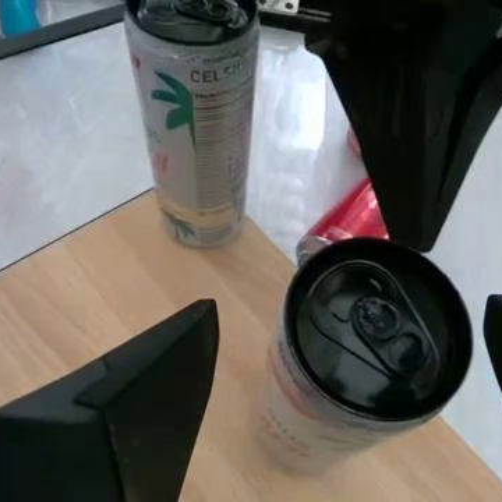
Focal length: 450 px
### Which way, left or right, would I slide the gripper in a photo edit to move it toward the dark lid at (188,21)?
Left

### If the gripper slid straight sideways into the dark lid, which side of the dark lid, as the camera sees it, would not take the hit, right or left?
Left

